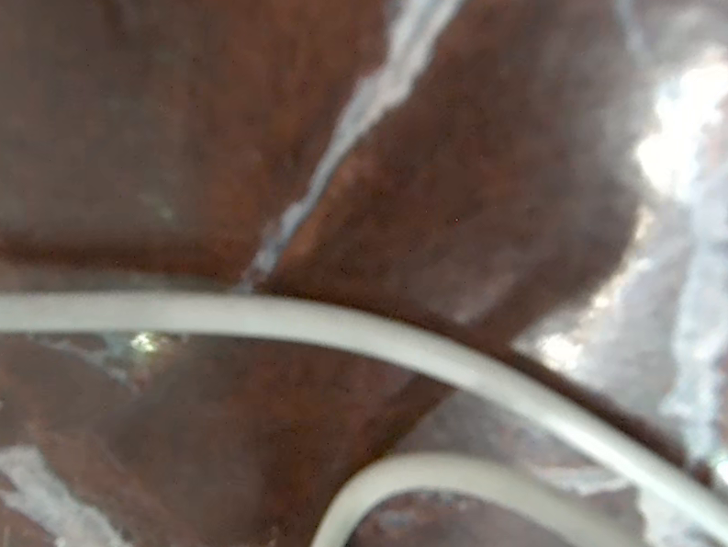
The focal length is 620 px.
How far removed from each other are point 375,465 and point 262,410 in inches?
0.60

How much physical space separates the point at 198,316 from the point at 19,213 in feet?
0.064

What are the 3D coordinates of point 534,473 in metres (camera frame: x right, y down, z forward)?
(0.019, 0.022, 0.074)

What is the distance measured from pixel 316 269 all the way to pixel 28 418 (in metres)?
0.044

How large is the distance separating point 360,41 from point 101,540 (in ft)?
0.250

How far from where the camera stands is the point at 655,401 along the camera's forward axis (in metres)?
0.067

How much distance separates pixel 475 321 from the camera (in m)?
0.062

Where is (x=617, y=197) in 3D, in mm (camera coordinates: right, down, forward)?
(21, -6, 54)

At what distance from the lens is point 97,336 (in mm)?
66

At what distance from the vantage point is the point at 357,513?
3.04 inches

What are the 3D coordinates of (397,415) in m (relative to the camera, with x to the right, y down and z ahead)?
(0.003, 0.015, 0.070)

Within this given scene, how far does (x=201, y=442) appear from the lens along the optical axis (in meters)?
0.074

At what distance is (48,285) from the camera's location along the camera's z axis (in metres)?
0.062

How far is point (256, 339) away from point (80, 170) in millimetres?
23

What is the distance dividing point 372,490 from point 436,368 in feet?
0.068

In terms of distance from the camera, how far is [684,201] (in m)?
0.054

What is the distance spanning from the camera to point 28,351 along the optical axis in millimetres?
67

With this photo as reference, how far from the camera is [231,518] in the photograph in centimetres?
8.2
